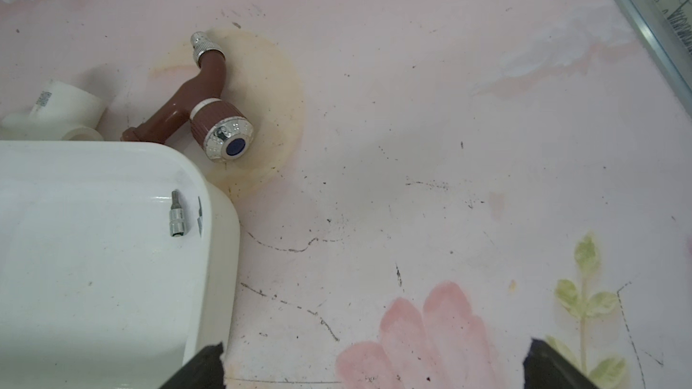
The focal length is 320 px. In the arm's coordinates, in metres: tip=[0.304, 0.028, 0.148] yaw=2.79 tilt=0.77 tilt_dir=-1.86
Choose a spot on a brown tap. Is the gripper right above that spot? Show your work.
Brown tap: pixel (199, 107)
Where the gripper would land: (384, 317)
Offset right in the picture ≈ -0.132 m
Offset up in the picture ≈ 0.135 m
Picture right, in the arm's axes = (cos(yaw), sin(yaw)) = (cos(2.79), sin(2.79)) = (-0.939, 0.344)
Picture up, in the arm's axes = (-sin(yaw), cos(yaw)) = (-0.344, -0.939)
Move = offset right * picture right + offset up * picture up = -0.132 * (-0.939, 0.344) + 0.135 * (-0.344, -0.939) = (0.078, -0.172) m
Goal = tip + move = (0.304, 0.028) + (0.078, -0.172) = (0.382, -0.144) m
Distance to move = sqrt(0.078^2 + (-0.172)^2) = 0.189 m
Lined up (within 0.02 m)? 0.189 >= 0.02, so no
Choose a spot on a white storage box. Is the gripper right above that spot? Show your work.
White storage box: pixel (41, 270)
Where the gripper would land: (384, 317)
Offset right in the picture ≈ -0.260 m
Offset up in the picture ≈ 0.028 m
Picture right, in the arm's axes = (cos(yaw), sin(yaw)) = (cos(2.79), sin(2.79)) = (-0.939, 0.344)
Picture up, in the arm's axes = (-sin(yaw), cos(yaw)) = (-0.344, -0.939)
Move = offset right * picture right + offset up * picture up = -0.260 * (-0.939, 0.344) + 0.028 * (-0.344, -0.939) = (0.235, -0.116) m
Goal = tip + move = (0.304, 0.028) + (0.235, -0.116) = (0.539, -0.088) m
Distance to move = sqrt(0.235^2 + (-0.116)^2) = 0.262 m
Lined up (within 0.02 m)? 0.262 >= 0.02, so no
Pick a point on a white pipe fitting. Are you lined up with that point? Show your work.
White pipe fitting: pixel (61, 107)
Where the gripper would land: (384, 317)
Offset right in the picture ≈ -0.240 m
Offset up in the picture ≈ 0.137 m
Picture right, in the arm's axes = (cos(yaw), sin(yaw)) = (cos(2.79), sin(2.79)) = (-0.939, 0.344)
Picture up, in the arm's axes = (-sin(yaw), cos(yaw)) = (-0.344, -0.939)
Move = offset right * picture right + offset up * picture up = -0.240 * (-0.939, 0.344) + 0.137 * (-0.344, -0.939) = (0.178, -0.211) m
Goal = tip + move = (0.304, 0.028) + (0.178, -0.211) = (0.482, -0.183) m
Distance to move = sqrt(0.178^2 + (-0.211)^2) = 0.276 m
Lined up (within 0.02 m)? 0.276 >= 0.02, so no
